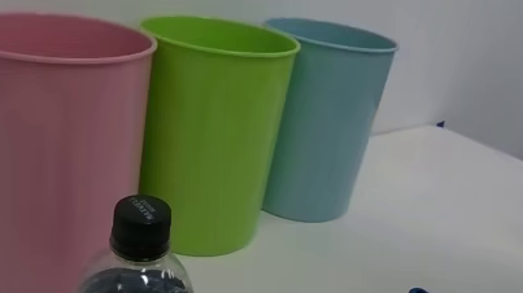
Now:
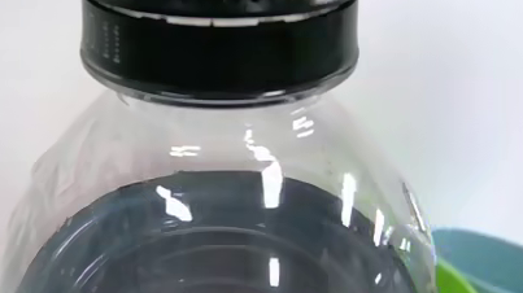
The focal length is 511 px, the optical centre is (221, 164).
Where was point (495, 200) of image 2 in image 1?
out of view
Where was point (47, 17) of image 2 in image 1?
out of view
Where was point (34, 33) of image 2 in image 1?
out of view
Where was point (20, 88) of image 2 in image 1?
out of view
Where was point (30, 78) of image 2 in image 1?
out of view
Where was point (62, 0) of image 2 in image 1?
out of view
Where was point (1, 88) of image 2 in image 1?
out of view
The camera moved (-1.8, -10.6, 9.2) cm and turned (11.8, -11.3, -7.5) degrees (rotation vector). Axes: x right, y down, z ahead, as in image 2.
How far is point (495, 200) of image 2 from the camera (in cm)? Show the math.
Same point in image 1: out of view, so can't triangulate
Depth by eye ≈ 59.2 cm
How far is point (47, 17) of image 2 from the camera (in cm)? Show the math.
Same point in image 1: out of view, so can't triangulate
Depth by eye ≈ 37.4 cm
